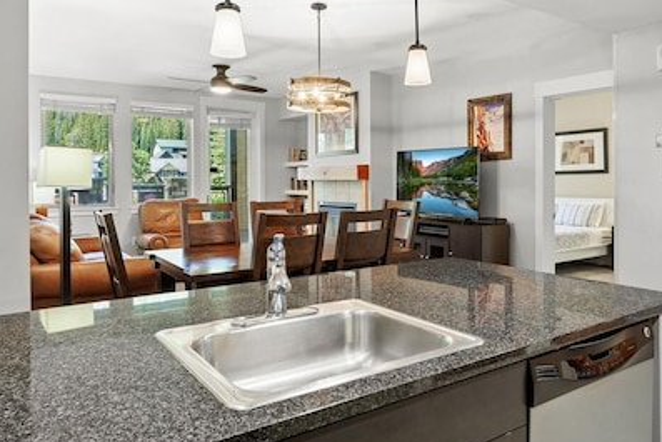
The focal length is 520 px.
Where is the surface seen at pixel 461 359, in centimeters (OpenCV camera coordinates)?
(27, 28, 108)

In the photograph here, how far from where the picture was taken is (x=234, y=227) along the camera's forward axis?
397 centimetres

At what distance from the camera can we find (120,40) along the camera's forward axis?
457 centimetres

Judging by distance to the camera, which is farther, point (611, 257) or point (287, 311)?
point (611, 257)

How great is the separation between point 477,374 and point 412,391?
20cm

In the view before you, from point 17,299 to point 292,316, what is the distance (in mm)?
1624

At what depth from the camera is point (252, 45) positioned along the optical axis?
4.69 meters

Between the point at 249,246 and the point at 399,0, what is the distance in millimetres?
2090

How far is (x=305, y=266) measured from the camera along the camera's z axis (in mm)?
2872

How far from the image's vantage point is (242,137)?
7.60 meters

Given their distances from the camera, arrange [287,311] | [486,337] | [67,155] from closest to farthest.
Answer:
[486,337] < [287,311] < [67,155]

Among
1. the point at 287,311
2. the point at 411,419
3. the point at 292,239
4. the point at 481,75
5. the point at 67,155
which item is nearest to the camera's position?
the point at 411,419

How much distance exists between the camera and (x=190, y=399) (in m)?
0.92

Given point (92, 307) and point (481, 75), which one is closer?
point (92, 307)

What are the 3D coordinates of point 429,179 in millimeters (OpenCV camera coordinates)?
(987, -425, 5160)

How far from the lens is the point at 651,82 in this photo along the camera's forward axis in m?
3.12

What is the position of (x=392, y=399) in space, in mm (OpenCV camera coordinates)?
(111, 315, 951)

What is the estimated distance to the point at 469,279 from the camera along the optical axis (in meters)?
1.93

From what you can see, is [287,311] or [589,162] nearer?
[287,311]

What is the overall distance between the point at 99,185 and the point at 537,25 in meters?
5.34

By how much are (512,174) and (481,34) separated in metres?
1.29

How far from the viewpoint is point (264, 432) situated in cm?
81

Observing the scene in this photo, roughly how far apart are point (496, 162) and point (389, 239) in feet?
7.15
